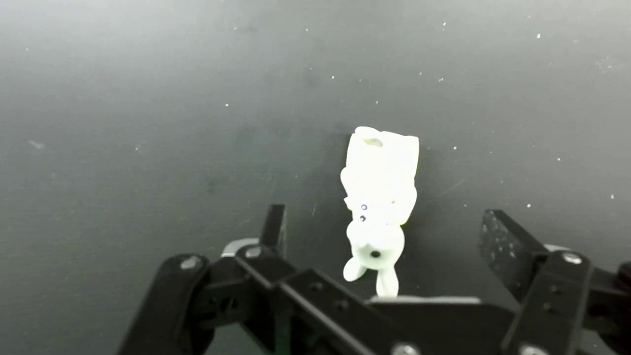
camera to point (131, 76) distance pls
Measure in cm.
22.2 cm.
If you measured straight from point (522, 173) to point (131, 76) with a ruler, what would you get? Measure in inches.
9.6 in.
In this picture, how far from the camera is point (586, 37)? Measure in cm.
19.7 cm.
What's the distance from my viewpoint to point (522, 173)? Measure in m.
0.215 m.
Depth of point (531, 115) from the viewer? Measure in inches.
8.2 in.
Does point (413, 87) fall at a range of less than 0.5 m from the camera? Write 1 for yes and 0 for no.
1
